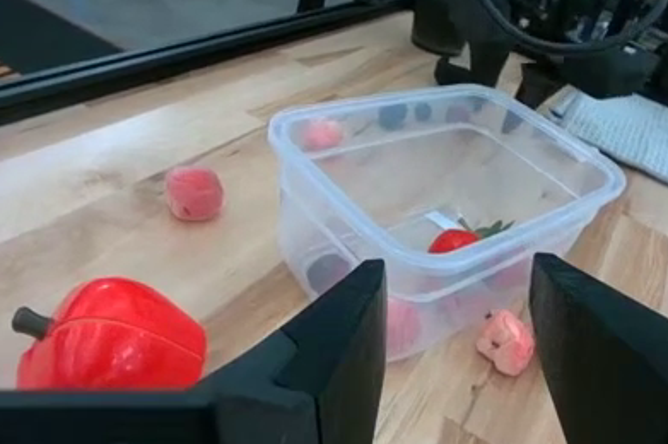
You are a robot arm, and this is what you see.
Q: Judging sizes from this photo as if everything were the same distance away, would you underestimate or overestimate the size of the pink berry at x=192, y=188 relative to the red pepper at x=120, y=340?
A: underestimate
Q: If someone viewed this photo upside down, would the red pepper at x=120, y=340 look higher than the pink berry to them?
A: yes
Q: With the camera turning rightward, would whatever is at the centre of the current view leave the shot later or earlier than the pink berry?
A: later
Q: If a right-to-left scan line sweeps across the photo, does it pass the gripper after or before the red pepper at x=120, y=340?
A: before
Q: Viewed in portrait after a clockwise quarter-turn, does the pink berry lie toward the top or bottom?
A: top
Q: With pixel rows counted downward from the top edge, which has the larger row number, the pink berry or the red pepper at x=120, y=340?
A: the red pepper
